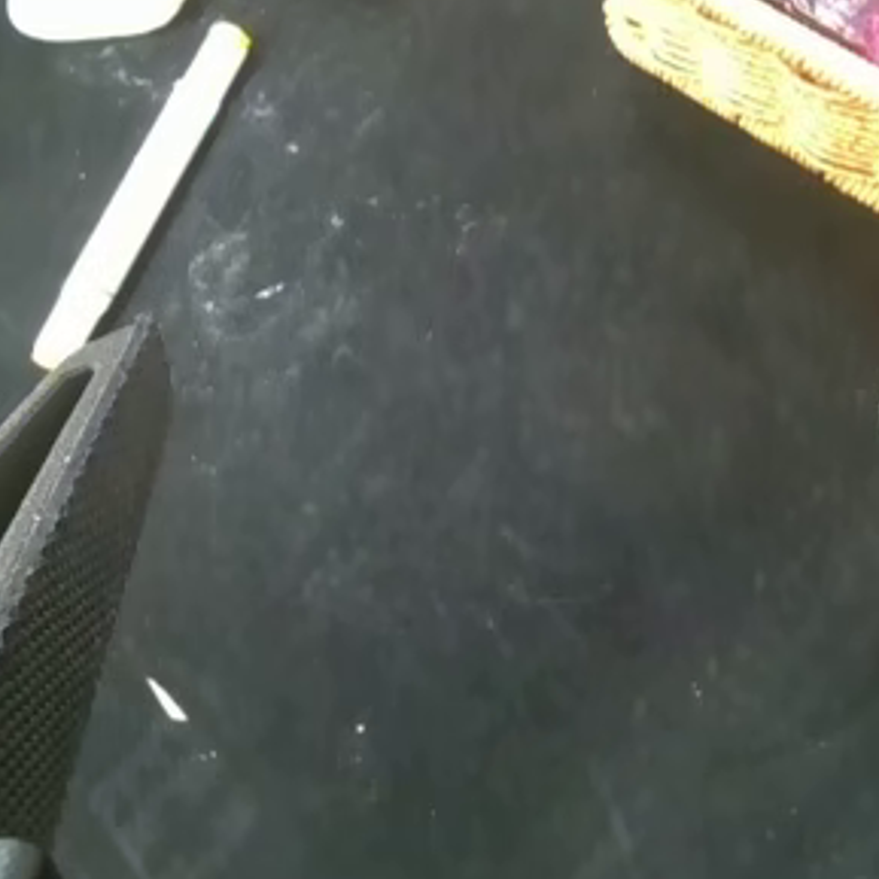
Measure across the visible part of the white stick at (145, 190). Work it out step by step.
Real size ≈ 15.5 cm
Edge pixels: (47, 366), (236, 29)
Size in the image = sqrt((236 - 47)^2 + (366 - 29)^2) = 386 px
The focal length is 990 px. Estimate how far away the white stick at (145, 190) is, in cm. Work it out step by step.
Distance from the camera = focal length * real size / size in the image = 990 * 15.5 / 386 = 39.8 cm
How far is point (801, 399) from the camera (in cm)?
29.0
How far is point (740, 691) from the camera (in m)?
0.277
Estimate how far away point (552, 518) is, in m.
0.309
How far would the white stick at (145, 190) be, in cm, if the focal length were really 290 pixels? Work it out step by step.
Distance from the camera = focal length * real size / size in the image = 290 * 15.5 / 386 = 11.6 cm
